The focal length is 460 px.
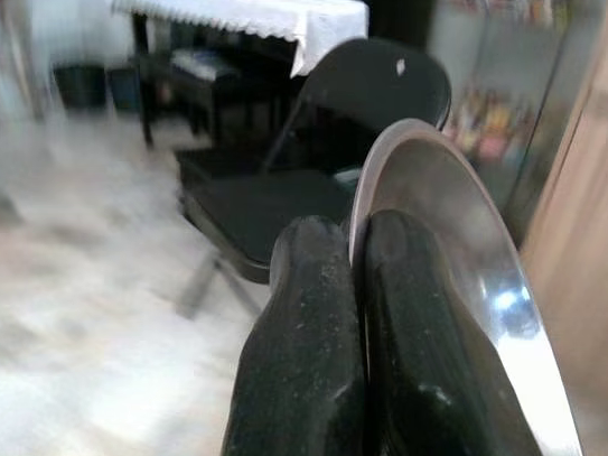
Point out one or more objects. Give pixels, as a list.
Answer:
- black chair [342, 114]

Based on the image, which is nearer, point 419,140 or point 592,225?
point 419,140

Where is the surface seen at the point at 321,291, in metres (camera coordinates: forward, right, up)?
(0.069, 0.003, -0.010)

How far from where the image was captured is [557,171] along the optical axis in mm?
944

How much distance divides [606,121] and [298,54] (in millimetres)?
811

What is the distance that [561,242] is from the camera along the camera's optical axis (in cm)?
98.4

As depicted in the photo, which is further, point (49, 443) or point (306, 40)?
point (306, 40)

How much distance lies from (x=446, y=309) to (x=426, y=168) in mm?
115

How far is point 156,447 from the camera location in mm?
937

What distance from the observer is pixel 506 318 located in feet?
0.675

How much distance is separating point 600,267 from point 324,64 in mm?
775

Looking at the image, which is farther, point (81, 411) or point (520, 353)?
point (81, 411)

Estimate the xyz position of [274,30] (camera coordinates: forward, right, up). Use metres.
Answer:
(1.353, -0.088, 0.598)

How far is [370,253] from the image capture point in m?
0.087

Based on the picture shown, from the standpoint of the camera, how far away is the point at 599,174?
2.901 ft

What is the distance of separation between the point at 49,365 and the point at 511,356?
1.175m

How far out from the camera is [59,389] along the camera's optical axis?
104.9 centimetres

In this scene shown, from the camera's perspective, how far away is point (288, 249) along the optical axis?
0.283 ft
